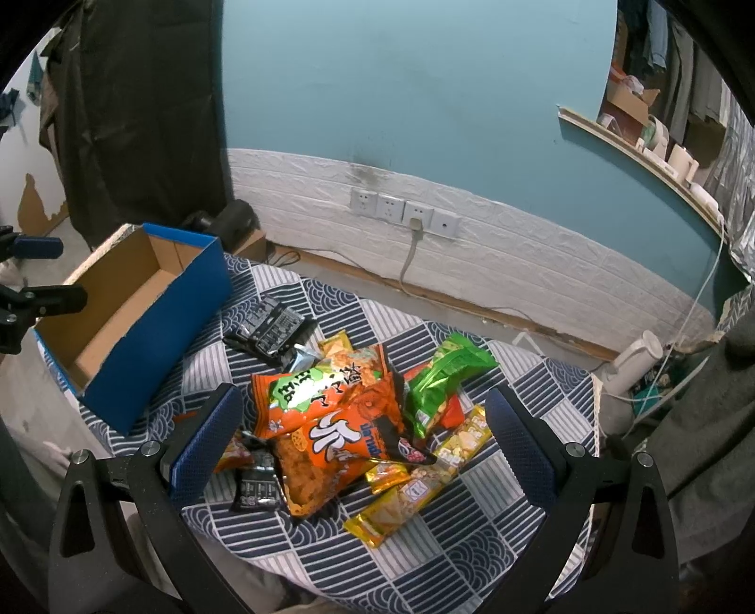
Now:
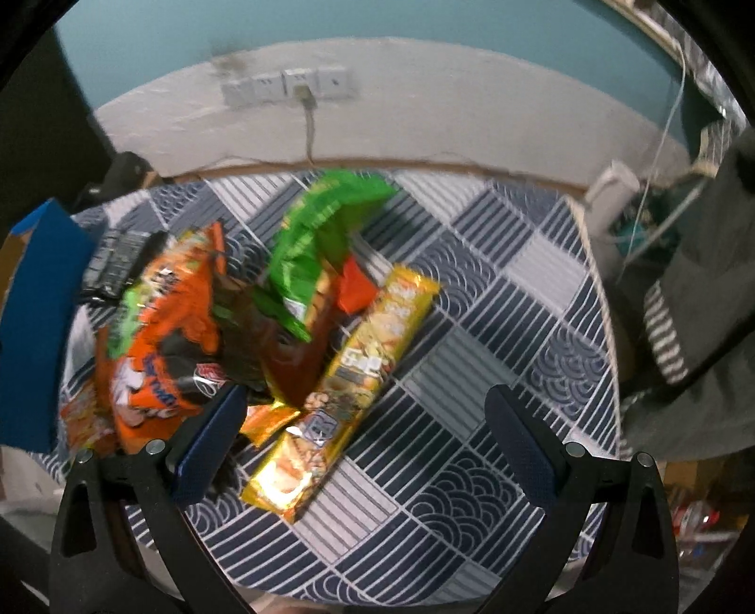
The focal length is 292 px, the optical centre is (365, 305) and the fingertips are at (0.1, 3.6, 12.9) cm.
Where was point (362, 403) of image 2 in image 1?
[444, 480]
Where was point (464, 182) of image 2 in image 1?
[528, 355]
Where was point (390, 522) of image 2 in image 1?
[434, 559]
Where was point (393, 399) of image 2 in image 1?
[454, 484]
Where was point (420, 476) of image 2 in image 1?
[459, 534]
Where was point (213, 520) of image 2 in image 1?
[308, 537]
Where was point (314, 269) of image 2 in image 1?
[441, 398]
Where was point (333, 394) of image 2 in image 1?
[429, 472]
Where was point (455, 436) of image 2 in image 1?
[485, 515]
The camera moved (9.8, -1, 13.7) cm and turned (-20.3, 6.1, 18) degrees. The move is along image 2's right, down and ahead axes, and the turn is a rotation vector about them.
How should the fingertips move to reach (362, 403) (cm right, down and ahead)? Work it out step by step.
Same point in image 1: (444, 480)
Lens distortion: too large to triangulate
Depth ≈ 19.2 cm
Right of the camera ≈ -0.2 cm
Down from the camera ≈ 6.7 cm
Offset = (right, down, depth) − fingertips = (-0.2, 6.7, 19.2) − (0.1, 3.6, 12.9) = (-0.3, 3.1, 6.3) cm
Would closing now pinch that exact spot? no
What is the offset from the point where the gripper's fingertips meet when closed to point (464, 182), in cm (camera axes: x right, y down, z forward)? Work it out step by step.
Same point in image 1: (528, 355)
Lens distortion: too large to triangulate
Depth ≈ 28.5 cm
Right of the camera ≈ 10.8 cm
Down from the camera ≈ -13.4 cm
Offset = (right, down, depth) − fingertips = (10.8, -13.4, 28.5) − (0.1, 3.6, 12.9) = (10.7, -17.0, 15.6) cm
Would closing now pinch that exact spot? no
